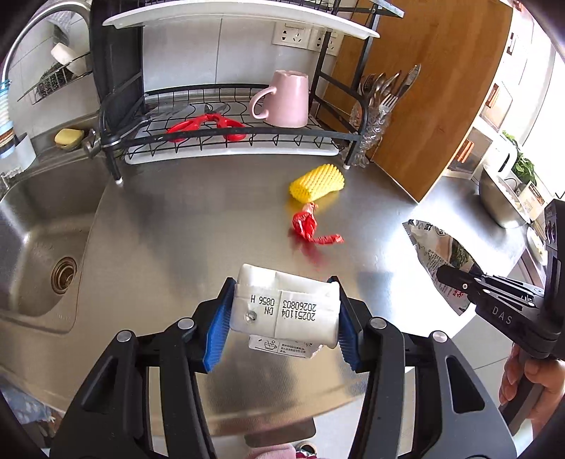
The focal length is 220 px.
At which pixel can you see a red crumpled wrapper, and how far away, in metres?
[311,228], 0.263 metres

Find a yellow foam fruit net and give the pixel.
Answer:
[316,182]

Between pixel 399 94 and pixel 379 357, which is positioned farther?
pixel 399 94

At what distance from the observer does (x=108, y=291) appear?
0.17 m

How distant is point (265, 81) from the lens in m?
0.44

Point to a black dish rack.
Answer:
(226, 138)

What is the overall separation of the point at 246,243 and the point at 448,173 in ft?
2.07

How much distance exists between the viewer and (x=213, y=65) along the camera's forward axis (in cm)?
36.9

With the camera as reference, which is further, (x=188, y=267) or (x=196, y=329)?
(x=188, y=267)

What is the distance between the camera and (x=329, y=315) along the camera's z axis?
8.6 cm

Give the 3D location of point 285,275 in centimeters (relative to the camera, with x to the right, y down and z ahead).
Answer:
(0.1, 2.1, 9.4)

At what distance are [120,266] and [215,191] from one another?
165 millimetres

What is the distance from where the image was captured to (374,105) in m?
0.31

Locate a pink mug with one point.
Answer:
(283,99)

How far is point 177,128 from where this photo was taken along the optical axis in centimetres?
29.9

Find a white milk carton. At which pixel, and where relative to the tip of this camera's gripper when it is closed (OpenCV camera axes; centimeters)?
(283, 307), offset (0.0, -0.1, -4.4)

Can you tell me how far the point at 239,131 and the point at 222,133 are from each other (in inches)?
0.95

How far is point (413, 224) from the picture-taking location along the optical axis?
0.23m

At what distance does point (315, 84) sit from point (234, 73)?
0.635ft

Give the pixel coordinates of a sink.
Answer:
(42, 247)

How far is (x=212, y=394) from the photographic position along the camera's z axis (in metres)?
0.14

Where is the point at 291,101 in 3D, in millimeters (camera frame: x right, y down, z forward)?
(16, -220, 336)

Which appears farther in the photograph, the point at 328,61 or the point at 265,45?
the point at 328,61
